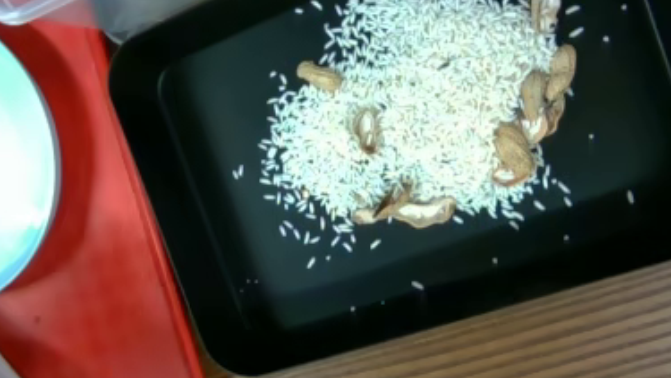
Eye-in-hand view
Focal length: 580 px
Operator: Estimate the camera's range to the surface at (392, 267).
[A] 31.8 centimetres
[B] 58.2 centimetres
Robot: [A]
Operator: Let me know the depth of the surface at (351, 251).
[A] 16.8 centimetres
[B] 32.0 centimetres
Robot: [B]
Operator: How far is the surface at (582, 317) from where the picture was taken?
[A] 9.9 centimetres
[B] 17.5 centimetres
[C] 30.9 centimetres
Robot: [C]
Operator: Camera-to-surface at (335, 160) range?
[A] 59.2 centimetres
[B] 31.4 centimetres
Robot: [B]
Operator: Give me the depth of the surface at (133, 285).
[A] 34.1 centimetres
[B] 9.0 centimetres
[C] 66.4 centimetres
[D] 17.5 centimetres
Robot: [A]
